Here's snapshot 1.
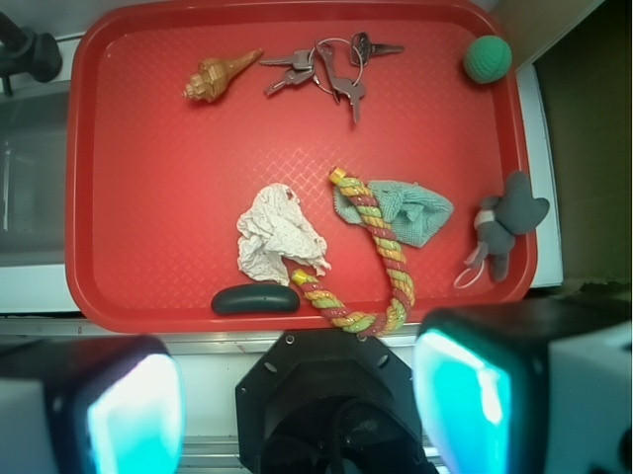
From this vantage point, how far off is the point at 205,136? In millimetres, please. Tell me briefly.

Maybe 289 millimeters.

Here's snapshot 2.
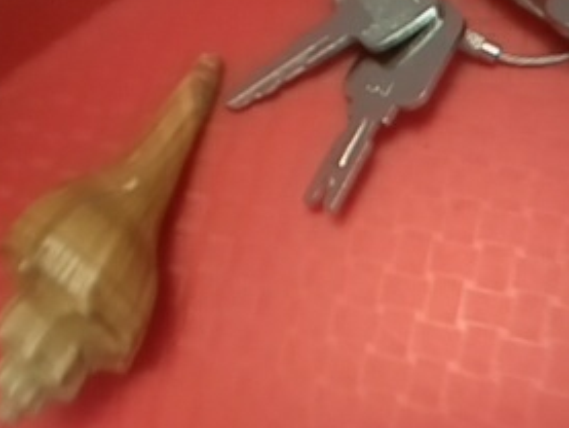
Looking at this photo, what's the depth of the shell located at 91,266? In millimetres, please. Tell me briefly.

Estimated at 126 millimeters.

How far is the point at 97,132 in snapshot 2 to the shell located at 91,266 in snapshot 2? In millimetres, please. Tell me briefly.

About 48 millimeters apart.

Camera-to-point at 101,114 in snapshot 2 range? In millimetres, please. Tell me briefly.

Depth: 166 millimeters.

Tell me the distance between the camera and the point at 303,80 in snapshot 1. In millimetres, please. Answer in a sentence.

It's roughly 287 millimeters from the lens.

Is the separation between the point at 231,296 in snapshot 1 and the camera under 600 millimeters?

Yes.

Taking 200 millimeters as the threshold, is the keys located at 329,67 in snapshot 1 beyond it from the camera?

Yes.

